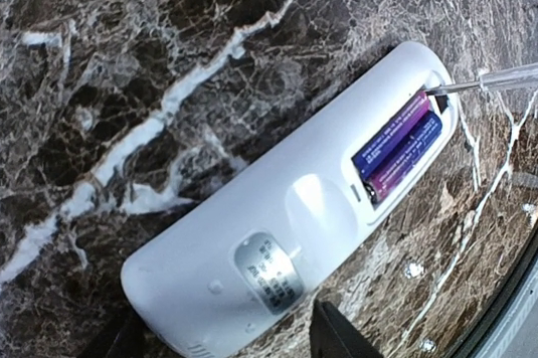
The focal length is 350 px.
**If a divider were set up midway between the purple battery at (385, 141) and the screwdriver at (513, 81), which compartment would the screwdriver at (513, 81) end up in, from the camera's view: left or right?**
Right

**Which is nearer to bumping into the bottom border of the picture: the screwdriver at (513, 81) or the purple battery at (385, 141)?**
The purple battery

